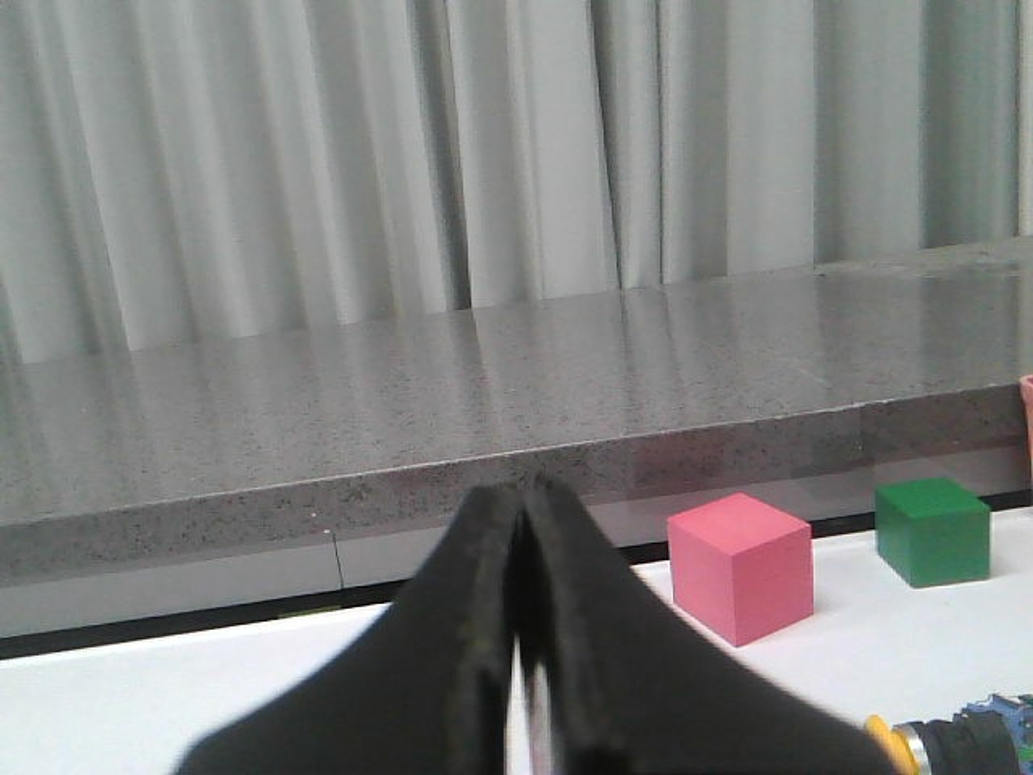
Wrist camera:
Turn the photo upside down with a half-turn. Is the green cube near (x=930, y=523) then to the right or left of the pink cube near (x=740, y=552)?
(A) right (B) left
B
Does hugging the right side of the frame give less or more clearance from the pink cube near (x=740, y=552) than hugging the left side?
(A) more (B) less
B
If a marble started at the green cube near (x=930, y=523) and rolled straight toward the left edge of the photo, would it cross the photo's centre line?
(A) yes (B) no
A
